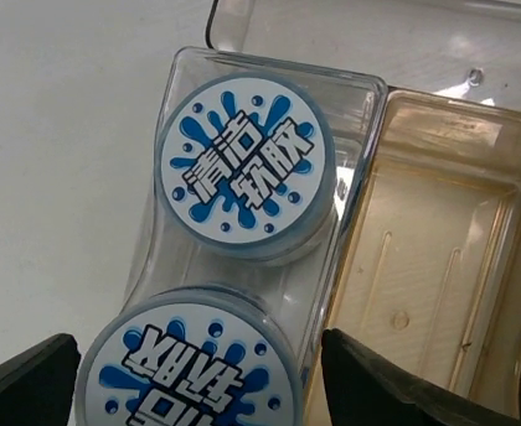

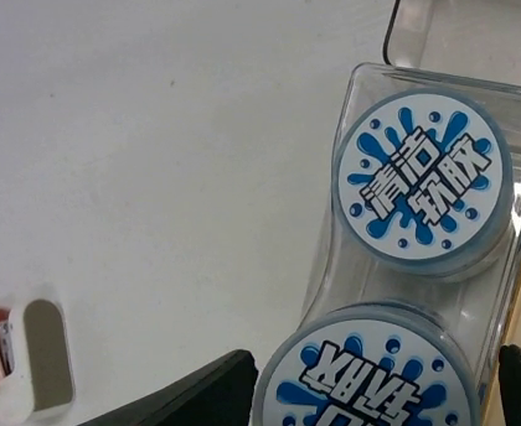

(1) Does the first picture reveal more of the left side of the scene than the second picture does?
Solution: No
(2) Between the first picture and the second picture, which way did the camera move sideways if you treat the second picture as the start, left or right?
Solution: Right
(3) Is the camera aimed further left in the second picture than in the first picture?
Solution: Yes
